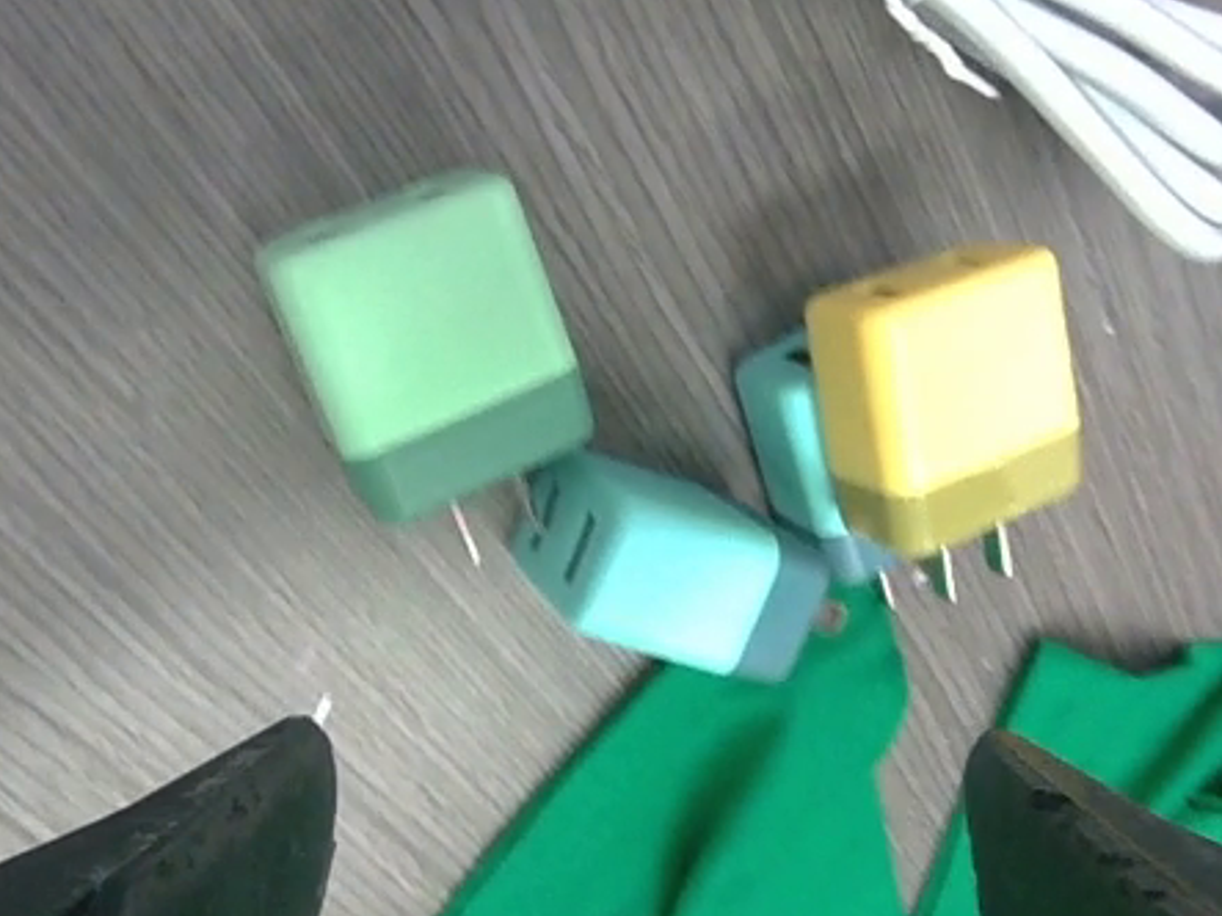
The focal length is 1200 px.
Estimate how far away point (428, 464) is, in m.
0.185
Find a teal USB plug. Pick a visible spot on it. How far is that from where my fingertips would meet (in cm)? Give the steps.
Where the fingertips would meet: pixel (644, 744), depth ≈ 14.9 cm
Teal USB plug: pixel (660, 566), depth ≈ 19.8 cm
Forward = object depth - fingertip depth = 19.8 - 14.9 = 4.9 cm
Right of the fingertips ≈ 0.2 cm
Down from the fingertips ≈ -2.3 cm
Distance = √(forward² + right² + down²) = √(4.9² + 0.2² + (-2.3)²) = 5.4 cm
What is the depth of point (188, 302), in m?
0.188
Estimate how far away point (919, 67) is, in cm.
22.8
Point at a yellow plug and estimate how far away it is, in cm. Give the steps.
Pixel: (936, 337)
Edge pixels: (822, 430), (1073, 393)
Span in the image = √((1073 - 822)² + (430 - 393)²) = 254 px
Actual span ≈ 4.3 cm
Depth = focal length × actual span / span in the image = 1200 × 4.3 / 254 = 20.3 cm
